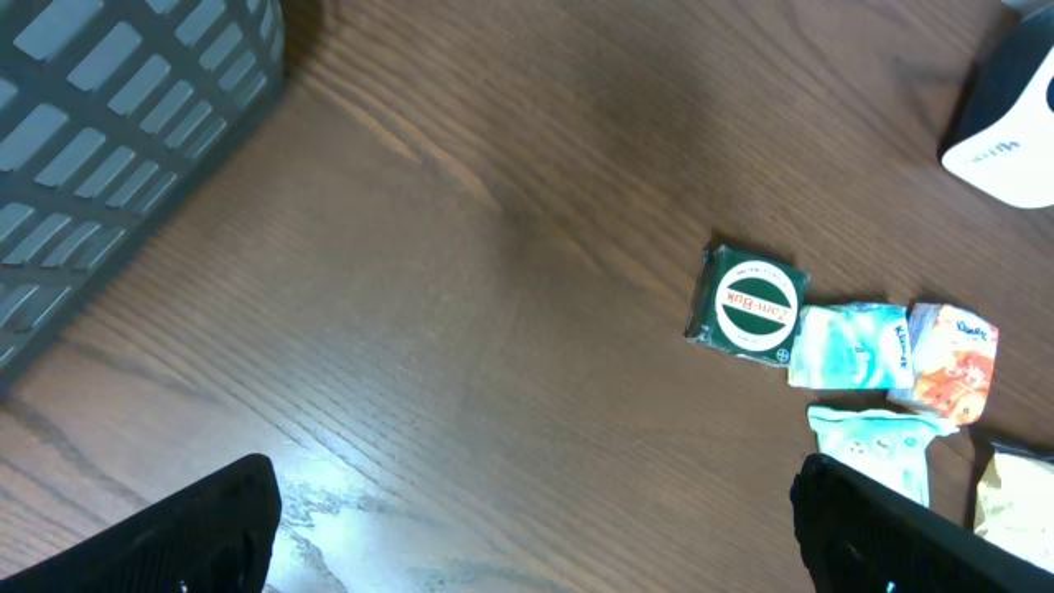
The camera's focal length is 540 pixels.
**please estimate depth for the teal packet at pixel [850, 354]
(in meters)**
0.332 m from the camera.

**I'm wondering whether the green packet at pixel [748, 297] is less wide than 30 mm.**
No.

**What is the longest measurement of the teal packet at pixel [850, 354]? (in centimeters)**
Around 7.5 cm long.

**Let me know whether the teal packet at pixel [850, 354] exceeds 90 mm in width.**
No.

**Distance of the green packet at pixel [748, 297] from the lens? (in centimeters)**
Its depth is about 33.0 cm.

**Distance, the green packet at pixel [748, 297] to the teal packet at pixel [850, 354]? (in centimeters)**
That's roughly 7.5 cm.

